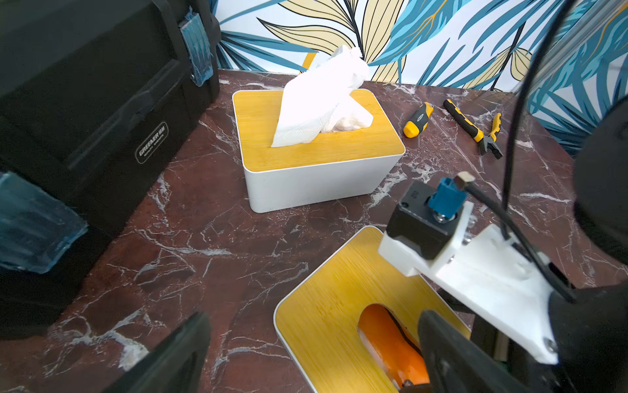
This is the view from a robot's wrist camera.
To avoid the tissue box seen at (337, 167), the gripper should sidestep left.
In image terms, the vertical direction the tissue box seen at (337, 167) must move to reach the tissue paper seen at (319, 108) is up.
